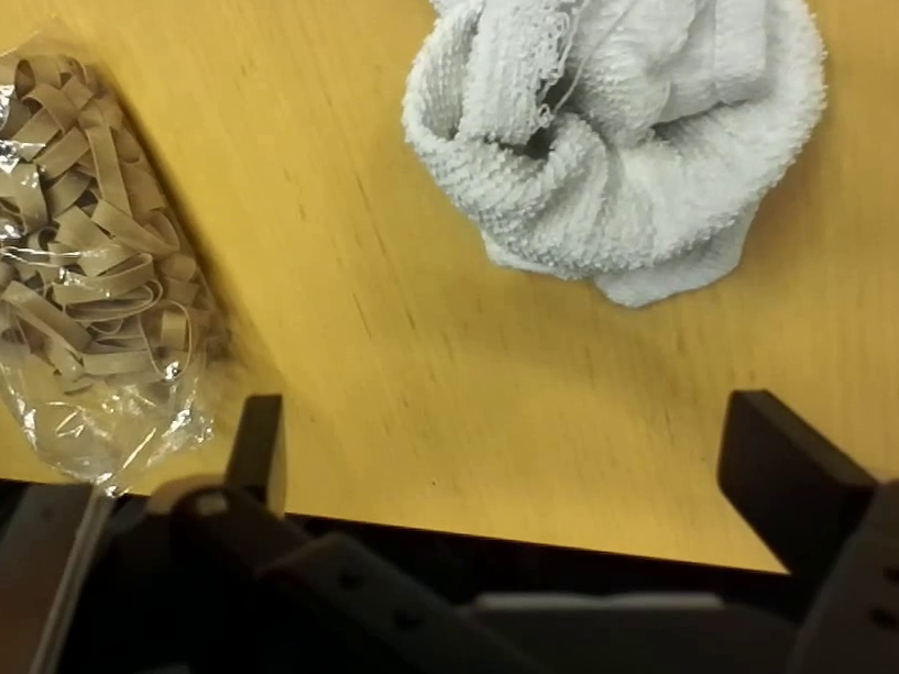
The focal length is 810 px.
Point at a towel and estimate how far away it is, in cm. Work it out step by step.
Position in the image: (614, 94)
Edges: (403, 124), (814, 124)
Size in pixels = 814 − 403 = 411 px
Actual size ≈ 13.6 cm
Distance = focal length × actual size ÷ size in pixels = 810 × 13.6 ÷ 411 = 26.8 cm
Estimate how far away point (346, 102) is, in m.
0.384
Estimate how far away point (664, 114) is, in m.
0.267
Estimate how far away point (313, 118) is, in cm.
39.9
